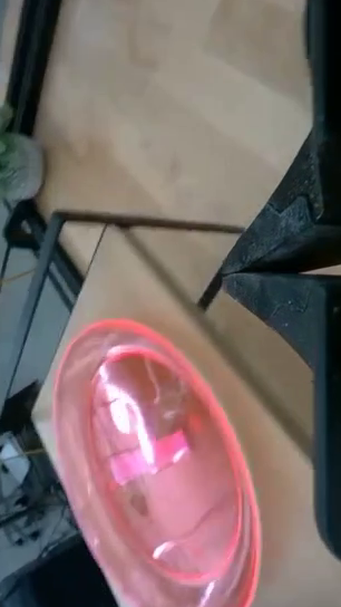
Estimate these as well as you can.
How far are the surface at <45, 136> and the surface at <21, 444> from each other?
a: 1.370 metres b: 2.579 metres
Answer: b
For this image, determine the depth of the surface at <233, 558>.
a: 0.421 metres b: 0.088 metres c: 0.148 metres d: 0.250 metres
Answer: c
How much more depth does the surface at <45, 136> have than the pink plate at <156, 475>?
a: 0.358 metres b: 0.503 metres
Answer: a
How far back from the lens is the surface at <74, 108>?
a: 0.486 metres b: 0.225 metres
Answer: a
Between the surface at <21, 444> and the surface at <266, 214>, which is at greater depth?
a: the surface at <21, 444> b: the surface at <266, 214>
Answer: a
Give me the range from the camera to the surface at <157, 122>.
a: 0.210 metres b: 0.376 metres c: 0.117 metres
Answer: b
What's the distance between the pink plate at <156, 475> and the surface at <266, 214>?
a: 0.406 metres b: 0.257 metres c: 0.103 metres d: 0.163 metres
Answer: d
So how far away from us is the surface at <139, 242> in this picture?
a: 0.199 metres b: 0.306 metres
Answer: a
